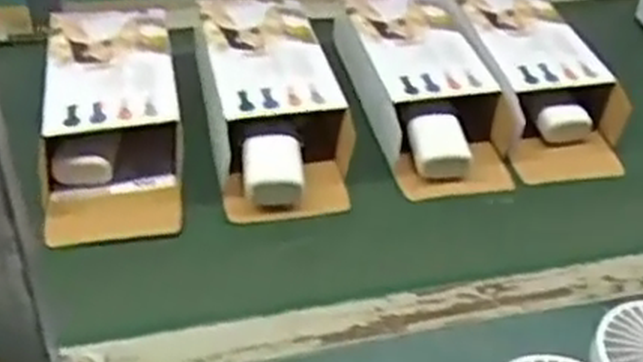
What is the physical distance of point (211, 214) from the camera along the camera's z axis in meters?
0.655

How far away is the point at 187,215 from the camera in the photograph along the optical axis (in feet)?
2.130

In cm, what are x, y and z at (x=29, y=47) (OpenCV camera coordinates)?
(-26.5, -12.2, 82.6)

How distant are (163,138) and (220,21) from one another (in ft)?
0.504

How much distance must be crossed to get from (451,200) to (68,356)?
0.308 meters

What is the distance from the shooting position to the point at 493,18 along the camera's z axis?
80.0 centimetres

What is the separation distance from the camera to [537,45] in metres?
0.769

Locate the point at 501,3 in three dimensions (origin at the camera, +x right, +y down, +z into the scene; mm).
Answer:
(172, -169, 819)

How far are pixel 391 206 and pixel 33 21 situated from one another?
14.94 inches

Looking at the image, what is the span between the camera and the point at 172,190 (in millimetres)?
654

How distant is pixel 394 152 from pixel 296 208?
9.9cm

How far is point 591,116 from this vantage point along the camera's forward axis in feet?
2.417

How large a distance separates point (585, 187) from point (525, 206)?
0.198ft

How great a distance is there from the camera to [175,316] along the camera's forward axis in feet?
1.953

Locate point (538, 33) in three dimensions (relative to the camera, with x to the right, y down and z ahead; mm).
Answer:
(200, -135, 785)

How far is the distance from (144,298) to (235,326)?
0.246ft

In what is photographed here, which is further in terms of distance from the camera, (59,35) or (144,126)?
(59,35)

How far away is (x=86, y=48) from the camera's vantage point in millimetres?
723

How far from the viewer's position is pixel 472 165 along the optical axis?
0.697m
